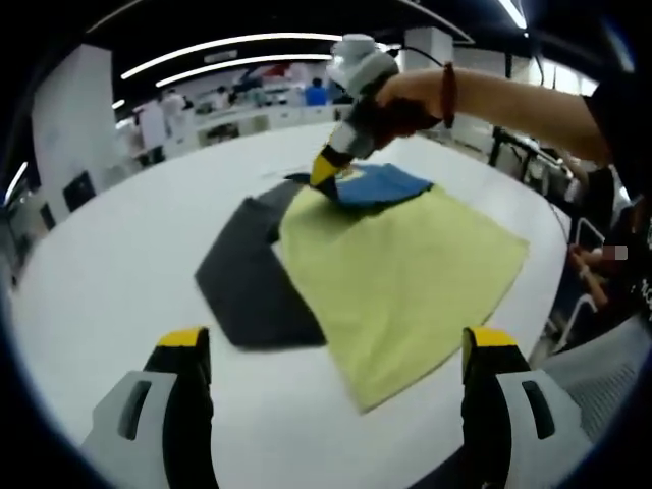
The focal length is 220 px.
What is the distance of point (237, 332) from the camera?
174mm

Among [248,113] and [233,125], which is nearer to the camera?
[248,113]

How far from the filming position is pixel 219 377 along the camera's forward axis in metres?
0.143

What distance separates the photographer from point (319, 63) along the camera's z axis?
4.699 metres

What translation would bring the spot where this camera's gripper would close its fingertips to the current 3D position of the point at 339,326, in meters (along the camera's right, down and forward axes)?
(0.008, 0.029, 0.063)

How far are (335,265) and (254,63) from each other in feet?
21.389

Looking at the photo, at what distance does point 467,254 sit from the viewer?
261mm

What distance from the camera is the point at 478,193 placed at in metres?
0.420

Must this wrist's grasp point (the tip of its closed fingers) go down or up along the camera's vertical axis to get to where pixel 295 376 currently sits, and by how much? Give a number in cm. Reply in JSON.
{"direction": "down", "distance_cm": 6.3}

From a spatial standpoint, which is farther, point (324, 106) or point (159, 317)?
point (324, 106)

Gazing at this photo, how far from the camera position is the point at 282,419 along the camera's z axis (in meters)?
0.121

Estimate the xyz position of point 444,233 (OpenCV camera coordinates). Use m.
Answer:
(0.166, -0.009, 0.296)

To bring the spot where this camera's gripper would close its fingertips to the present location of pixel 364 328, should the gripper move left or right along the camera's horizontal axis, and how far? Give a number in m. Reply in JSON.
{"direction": "right", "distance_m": 0.030}

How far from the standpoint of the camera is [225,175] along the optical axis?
49.9 cm

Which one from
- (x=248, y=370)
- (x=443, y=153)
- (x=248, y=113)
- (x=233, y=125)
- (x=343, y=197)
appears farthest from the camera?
(x=233, y=125)

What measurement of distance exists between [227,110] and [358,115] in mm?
5359

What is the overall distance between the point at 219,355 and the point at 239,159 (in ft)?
1.979

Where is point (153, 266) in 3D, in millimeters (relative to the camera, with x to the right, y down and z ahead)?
(-278, 41, 245)

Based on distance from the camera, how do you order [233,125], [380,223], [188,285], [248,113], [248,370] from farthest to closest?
[233,125] > [248,113] > [380,223] > [188,285] > [248,370]

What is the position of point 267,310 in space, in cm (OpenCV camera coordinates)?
(-6.5, 6.8, 19.6)

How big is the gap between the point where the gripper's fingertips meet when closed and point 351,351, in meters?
0.066

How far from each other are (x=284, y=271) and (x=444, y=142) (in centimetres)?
398.9

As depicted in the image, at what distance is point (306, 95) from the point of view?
2.224 metres

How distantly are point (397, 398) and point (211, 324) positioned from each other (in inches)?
7.46

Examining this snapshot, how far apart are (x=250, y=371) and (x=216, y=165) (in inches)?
24.69

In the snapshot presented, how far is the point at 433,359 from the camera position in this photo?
0.157 m

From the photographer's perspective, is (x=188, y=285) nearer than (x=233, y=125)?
Yes
